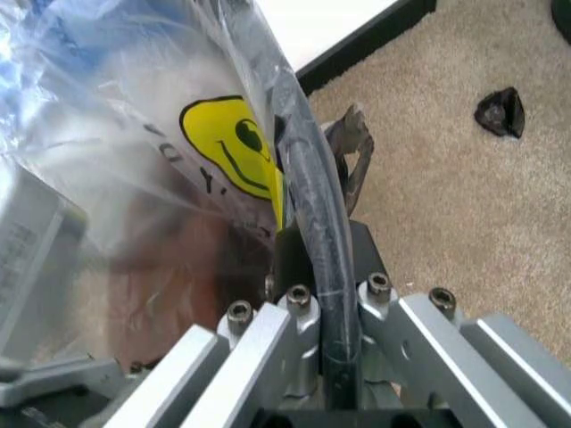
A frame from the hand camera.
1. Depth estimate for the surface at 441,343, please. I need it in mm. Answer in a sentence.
Measured from the camera, the surface at 441,343 is 68 millimetres away.
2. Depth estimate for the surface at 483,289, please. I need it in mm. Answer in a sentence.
Measured from the camera, the surface at 483,289 is 368 millimetres away.
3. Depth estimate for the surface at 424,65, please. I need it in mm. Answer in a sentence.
Measured from the camera, the surface at 424,65 is 476 millimetres away.
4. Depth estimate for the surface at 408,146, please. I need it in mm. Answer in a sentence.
Measured from the camera, the surface at 408,146 is 448 millimetres away.
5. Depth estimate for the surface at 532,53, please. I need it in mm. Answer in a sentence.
Measured from the camera, the surface at 532,53 is 432 millimetres away.
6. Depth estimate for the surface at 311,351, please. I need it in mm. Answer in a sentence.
Measured from the camera, the surface at 311,351 is 90 millimetres away.
